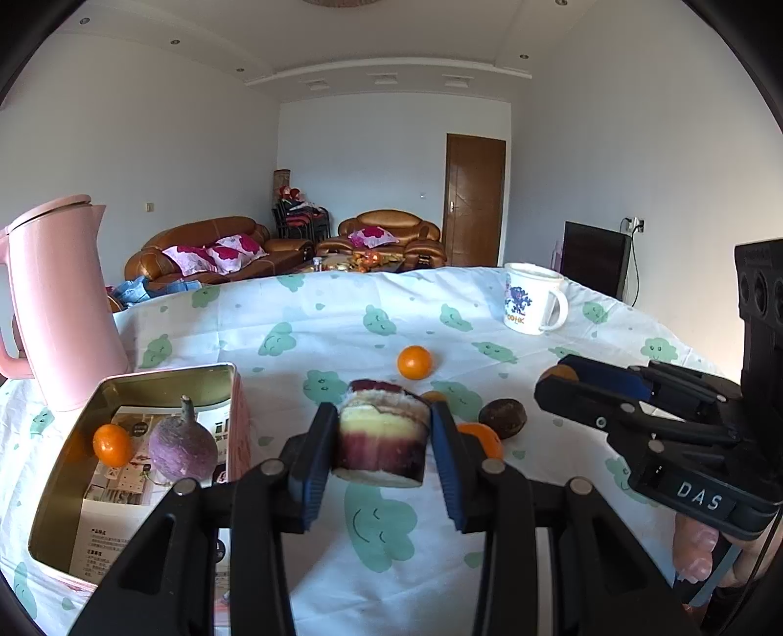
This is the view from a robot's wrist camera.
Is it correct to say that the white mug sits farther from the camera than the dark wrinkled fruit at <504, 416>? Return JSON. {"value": "yes"}
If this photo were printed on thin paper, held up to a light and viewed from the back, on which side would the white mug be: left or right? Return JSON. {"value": "left"}
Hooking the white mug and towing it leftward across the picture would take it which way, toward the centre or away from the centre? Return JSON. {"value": "toward the centre"}
